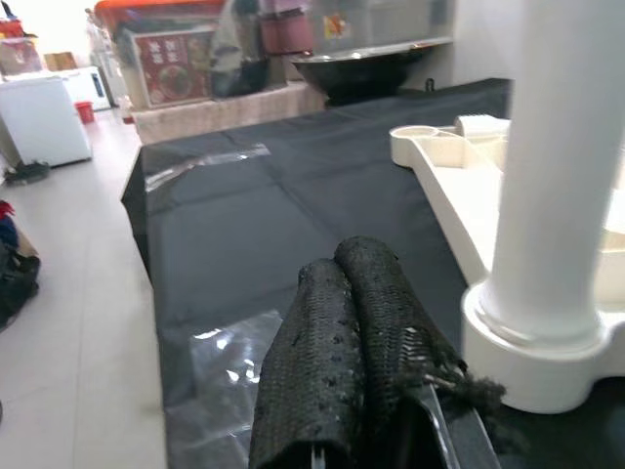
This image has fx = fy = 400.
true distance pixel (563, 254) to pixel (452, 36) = 95.0 centimetres.
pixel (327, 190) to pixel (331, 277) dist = 33.2 centimetres.
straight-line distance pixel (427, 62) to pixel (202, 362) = 101.2 centimetres.
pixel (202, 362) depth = 21.2 centimetres.
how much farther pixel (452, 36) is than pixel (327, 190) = 52.3 centimetres.
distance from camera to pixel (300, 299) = 7.2 centimetres.
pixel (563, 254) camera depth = 13.6 centimetres.
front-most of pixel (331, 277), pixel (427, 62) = Pixel (331, 277).
